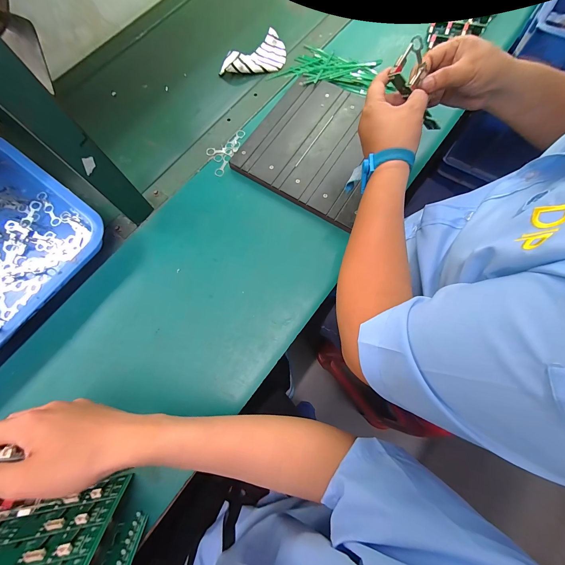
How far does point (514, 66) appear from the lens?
32.2 centimetres

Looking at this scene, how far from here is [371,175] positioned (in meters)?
0.308

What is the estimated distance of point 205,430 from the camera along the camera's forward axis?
26.0cm

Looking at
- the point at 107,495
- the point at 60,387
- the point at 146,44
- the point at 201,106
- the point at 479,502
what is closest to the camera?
the point at 107,495

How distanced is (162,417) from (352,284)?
24.3 cm

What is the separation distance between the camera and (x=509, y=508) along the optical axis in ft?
2.971

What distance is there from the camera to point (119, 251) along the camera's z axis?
16.05 inches

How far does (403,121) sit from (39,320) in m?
0.564

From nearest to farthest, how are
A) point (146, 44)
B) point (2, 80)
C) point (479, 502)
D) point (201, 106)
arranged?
1. point (2, 80)
2. point (201, 106)
3. point (146, 44)
4. point (479, 502)

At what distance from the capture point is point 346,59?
1.692 feet

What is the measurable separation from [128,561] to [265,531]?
15.1cm

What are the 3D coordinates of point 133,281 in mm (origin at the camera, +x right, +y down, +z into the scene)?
(-230, -1, 391)

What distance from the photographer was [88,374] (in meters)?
0.355

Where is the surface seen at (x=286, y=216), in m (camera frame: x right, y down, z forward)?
(0.006, -0.106, 0.412)

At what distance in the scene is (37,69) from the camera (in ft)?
1.127

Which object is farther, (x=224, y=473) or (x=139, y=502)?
(x=139, y=502)

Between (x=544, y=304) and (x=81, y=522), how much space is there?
0.459m

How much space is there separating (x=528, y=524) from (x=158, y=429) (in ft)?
4.490

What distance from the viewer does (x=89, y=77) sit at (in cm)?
51.8

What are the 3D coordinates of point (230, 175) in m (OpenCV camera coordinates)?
(-0.091, -0.187, 0.447)

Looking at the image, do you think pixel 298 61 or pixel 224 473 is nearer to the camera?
pixel 224 473

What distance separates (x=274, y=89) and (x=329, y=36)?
7.51 inches

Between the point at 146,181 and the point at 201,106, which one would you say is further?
the point at 201,106
